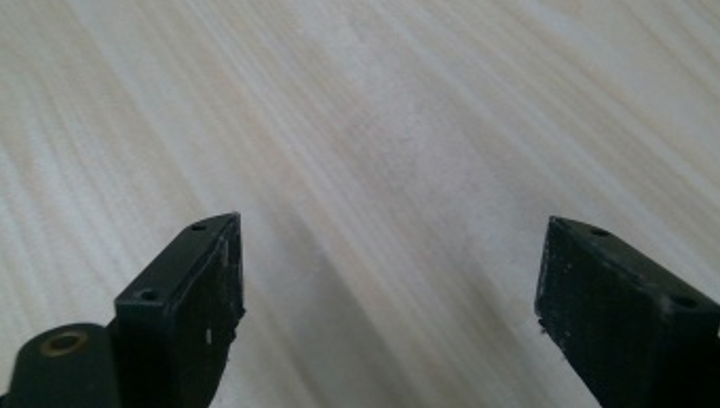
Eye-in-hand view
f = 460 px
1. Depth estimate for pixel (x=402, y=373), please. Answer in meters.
0.120 m
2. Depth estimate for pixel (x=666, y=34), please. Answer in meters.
0.147 m
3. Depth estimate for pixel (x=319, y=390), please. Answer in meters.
0.119 m
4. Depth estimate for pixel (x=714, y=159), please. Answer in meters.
0.135 m
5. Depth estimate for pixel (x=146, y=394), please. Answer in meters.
0.066 m
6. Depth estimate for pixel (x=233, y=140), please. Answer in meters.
0.137 m
